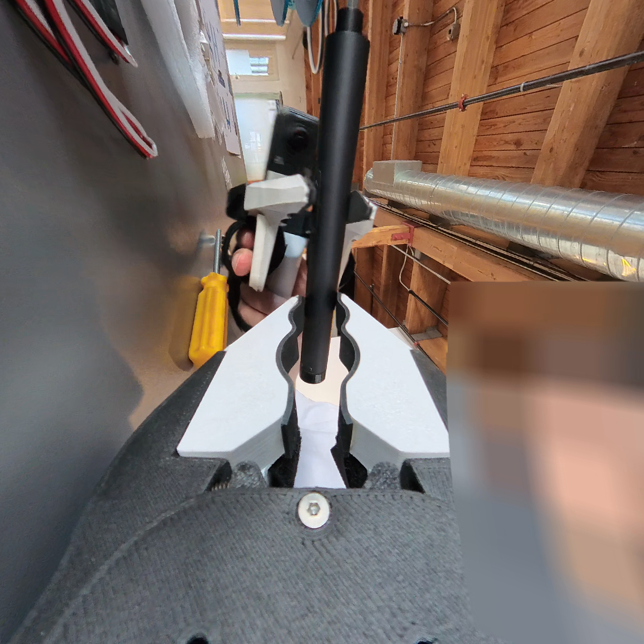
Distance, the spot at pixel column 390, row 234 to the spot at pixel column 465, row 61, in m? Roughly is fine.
1.59 meters
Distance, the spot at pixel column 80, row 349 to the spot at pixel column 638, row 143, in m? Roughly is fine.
2.69 meters
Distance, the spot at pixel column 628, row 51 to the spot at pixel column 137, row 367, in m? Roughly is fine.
2.80 meters
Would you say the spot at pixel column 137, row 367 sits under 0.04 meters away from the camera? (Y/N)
N
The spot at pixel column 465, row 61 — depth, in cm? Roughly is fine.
It's 244 centimeters away.
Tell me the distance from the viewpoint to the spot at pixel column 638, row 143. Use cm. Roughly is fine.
160 centimeters or so.
